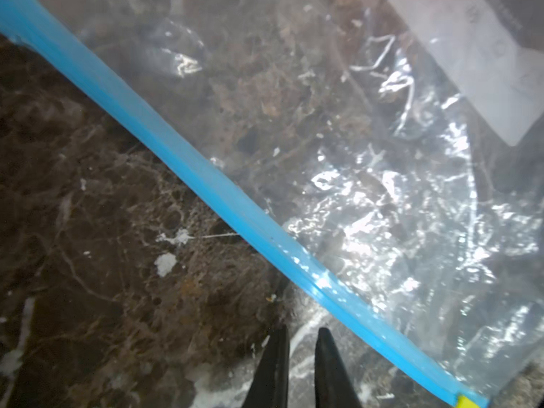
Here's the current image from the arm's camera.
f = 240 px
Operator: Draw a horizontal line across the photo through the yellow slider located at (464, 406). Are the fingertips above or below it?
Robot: above
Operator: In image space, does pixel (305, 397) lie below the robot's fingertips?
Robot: yes
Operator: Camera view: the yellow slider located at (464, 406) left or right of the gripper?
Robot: right
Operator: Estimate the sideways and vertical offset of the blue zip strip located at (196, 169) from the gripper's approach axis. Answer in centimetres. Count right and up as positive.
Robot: [-4.5, 5.3]
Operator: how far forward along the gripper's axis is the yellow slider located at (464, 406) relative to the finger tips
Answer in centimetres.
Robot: 1.1
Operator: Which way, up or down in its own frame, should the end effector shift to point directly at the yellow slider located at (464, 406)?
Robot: down
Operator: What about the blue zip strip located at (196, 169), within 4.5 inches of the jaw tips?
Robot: yes
